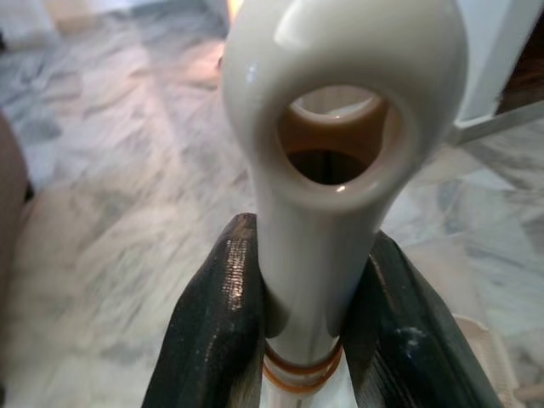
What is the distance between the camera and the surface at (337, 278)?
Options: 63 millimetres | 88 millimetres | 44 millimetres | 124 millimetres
63 millimetres

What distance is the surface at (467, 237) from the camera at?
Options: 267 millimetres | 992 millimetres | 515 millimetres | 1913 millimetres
992 millimetres

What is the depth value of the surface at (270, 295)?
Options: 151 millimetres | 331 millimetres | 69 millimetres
69 millimetres

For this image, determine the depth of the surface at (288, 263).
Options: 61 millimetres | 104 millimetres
61 millimetres

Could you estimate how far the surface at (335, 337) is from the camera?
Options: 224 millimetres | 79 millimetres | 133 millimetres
79 millimetres

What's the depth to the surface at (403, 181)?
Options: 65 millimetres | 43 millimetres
65 millimetres

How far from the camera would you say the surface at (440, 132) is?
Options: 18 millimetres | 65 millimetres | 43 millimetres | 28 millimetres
65 millimetres

